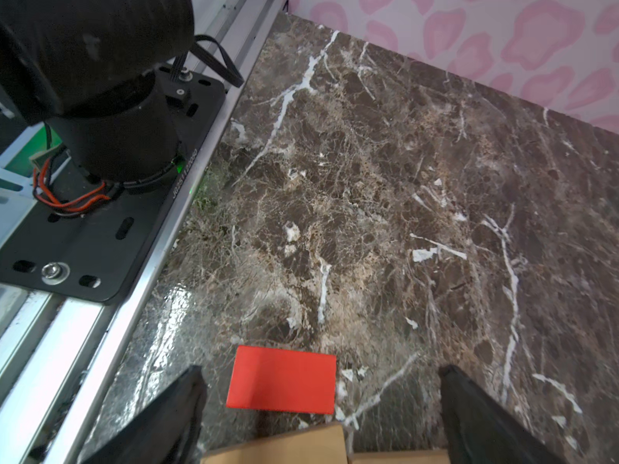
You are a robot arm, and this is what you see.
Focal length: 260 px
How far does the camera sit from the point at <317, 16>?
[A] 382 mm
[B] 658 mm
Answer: A
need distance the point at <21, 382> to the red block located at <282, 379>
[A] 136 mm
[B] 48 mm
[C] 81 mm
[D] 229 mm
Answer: A
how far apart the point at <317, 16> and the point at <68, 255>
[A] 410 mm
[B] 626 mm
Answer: A
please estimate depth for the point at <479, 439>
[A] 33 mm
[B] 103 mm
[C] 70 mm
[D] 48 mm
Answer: C
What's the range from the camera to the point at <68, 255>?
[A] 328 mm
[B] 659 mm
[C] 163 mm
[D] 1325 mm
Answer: C
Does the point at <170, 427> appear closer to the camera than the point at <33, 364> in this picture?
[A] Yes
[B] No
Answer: A
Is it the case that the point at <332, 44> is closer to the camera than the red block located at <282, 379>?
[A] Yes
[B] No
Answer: B
